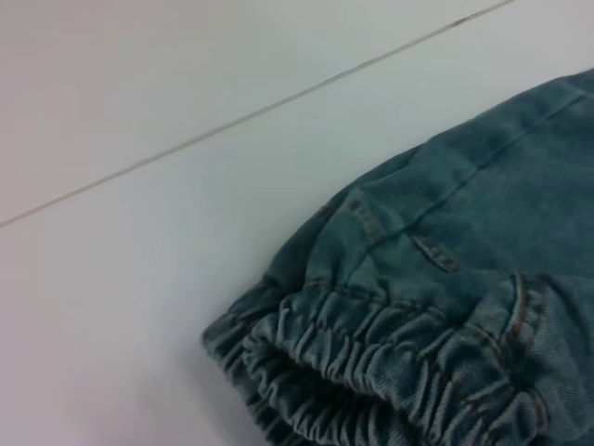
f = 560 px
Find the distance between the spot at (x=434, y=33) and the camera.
Approximately 437 mm.
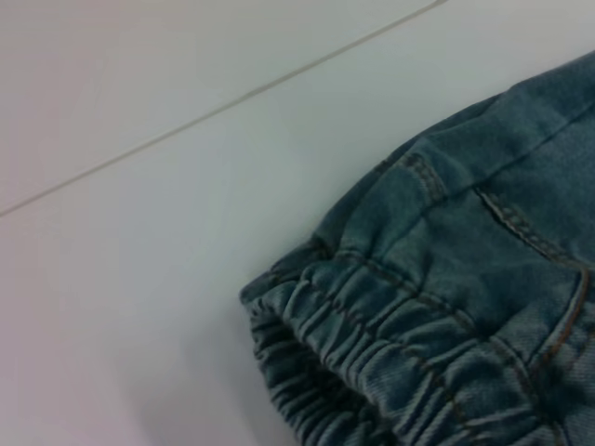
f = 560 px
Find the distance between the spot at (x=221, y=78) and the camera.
Approximately 335 mm.
